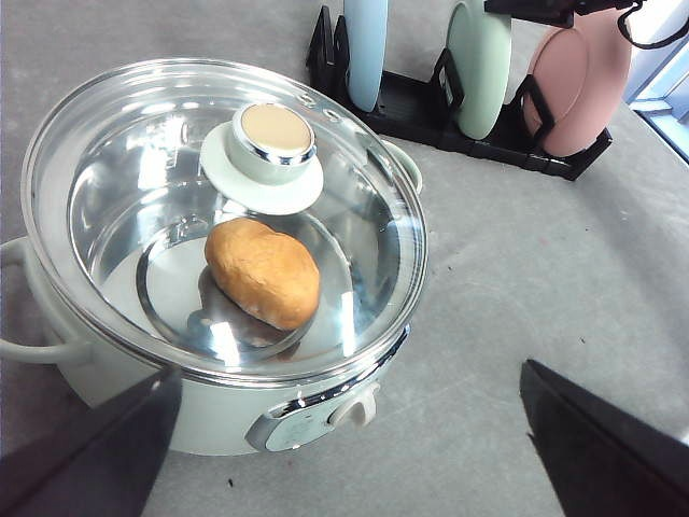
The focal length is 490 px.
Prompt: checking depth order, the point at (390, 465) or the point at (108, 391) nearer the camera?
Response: the point at (108, 391)

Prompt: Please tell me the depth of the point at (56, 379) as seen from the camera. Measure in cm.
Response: 33.7 centimeters

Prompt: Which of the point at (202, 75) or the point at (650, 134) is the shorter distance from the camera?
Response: the point at (202, 75)

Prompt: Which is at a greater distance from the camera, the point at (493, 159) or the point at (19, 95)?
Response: the point at (493, 159)

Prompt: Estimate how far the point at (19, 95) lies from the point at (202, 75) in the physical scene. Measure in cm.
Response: 25.4 centimeters

